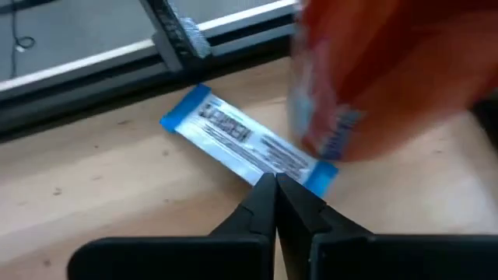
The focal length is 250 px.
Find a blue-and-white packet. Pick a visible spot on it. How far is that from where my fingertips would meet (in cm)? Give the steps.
Where the fingertips would meet: at (278, 183), depth ≈ 10.9 cm
Blue-and-white packet: at (247, 146), depth ≈ 12.9 cm
Forward = object depth − fingertip depth = 12.9 − 10.9 = 2.0 cm
Right of the fingertips ≈ -1.4 cm
Down from the fingertips ≈ -1.5 cm
Straight-line distance = √(forward² + right² + down²) = √(2.0² + (-1.4)² + (-1.5)²) = 2.9 cm
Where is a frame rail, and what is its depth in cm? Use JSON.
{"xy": [175, 35], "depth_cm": 12.5}
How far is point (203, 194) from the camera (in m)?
0.13
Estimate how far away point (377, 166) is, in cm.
13.3
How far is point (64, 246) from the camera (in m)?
0.13
